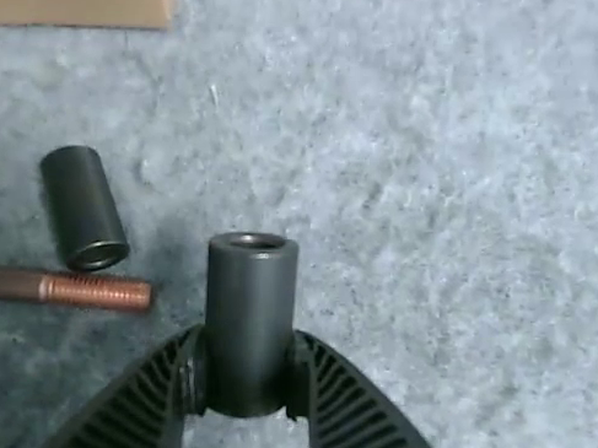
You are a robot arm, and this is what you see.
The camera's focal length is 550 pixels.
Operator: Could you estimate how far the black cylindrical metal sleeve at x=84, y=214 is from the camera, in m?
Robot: Its depth is about 0.156 meters.
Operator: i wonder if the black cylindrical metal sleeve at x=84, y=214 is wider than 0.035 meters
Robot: No
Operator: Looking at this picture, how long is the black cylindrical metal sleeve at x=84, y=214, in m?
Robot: 0.038 meters or so.
